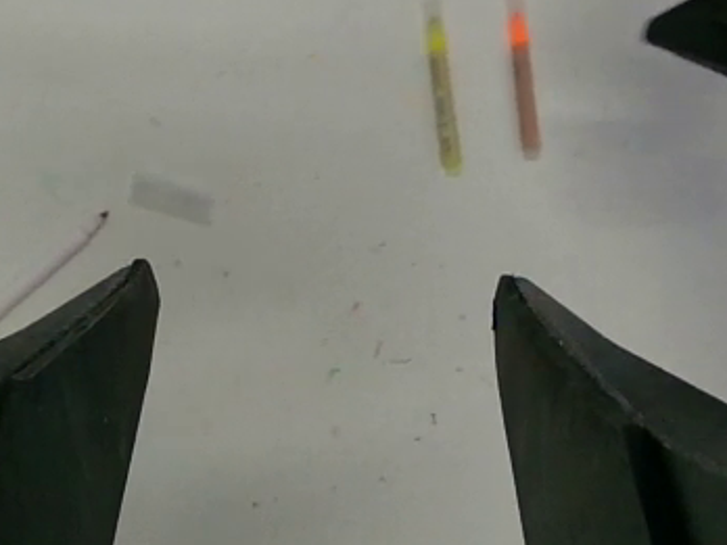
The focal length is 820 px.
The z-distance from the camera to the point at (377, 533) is 449 mm.
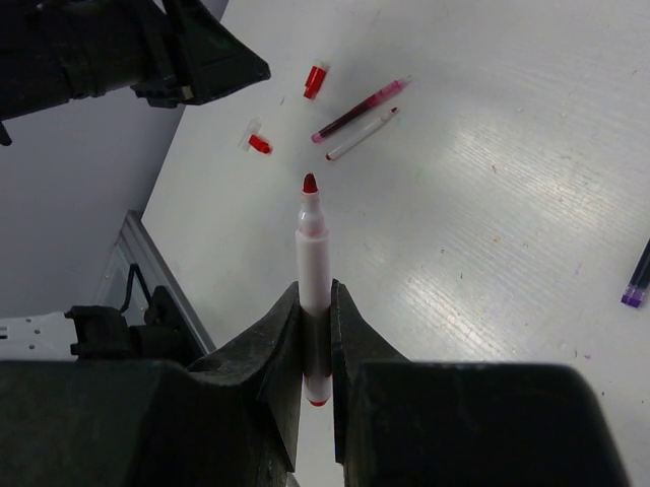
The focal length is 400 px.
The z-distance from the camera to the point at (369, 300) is 371 mm.
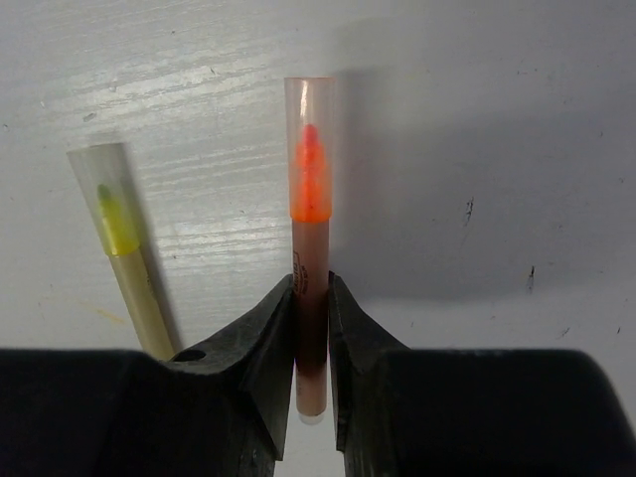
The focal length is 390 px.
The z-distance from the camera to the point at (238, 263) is 150 mm.
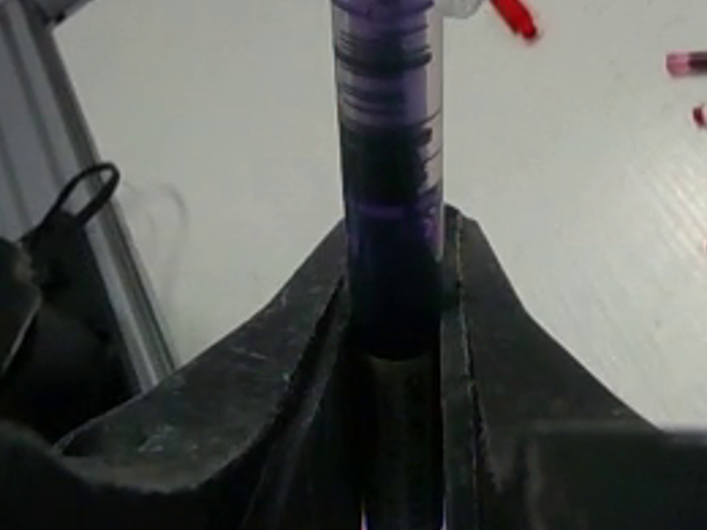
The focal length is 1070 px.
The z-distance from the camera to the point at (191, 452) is 75 mm.
